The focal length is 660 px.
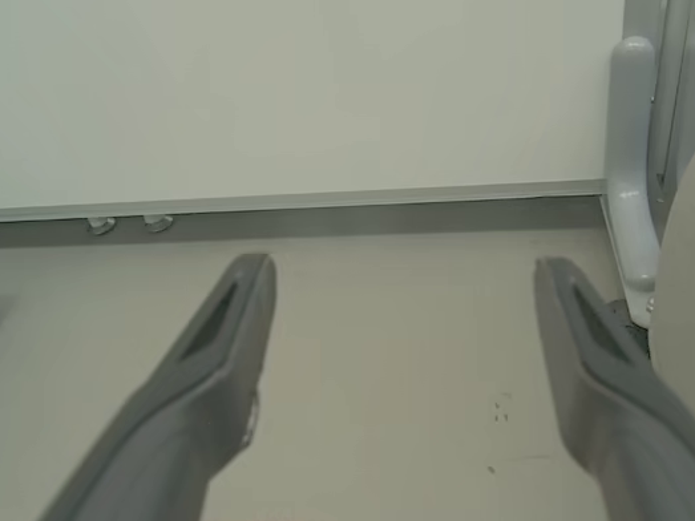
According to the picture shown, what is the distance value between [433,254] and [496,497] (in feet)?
1.000

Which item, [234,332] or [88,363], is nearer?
[234,332]

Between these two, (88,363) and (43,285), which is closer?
(88,363)

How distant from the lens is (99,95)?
2.378 feet

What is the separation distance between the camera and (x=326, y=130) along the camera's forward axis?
70.9 centimetres

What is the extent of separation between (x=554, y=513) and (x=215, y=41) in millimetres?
533

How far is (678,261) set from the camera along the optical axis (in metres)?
0.398

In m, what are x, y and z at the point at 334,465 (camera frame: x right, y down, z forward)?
(-0.011, 0.178, 0.579)

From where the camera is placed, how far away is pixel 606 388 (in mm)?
81

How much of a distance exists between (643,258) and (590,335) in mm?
565

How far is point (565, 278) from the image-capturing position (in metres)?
0.100

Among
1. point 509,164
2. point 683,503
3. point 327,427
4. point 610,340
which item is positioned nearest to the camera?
point 683,503

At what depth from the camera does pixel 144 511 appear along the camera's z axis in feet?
0.230

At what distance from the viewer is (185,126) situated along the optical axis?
73.5 centimetres

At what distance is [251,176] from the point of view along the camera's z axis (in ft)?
2.512

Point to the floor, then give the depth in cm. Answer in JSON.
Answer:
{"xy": [392, 383], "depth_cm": 63.3}

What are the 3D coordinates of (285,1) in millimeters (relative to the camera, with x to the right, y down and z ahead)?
(-60, -250, 620)

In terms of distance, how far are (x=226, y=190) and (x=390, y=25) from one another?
0.288 metres
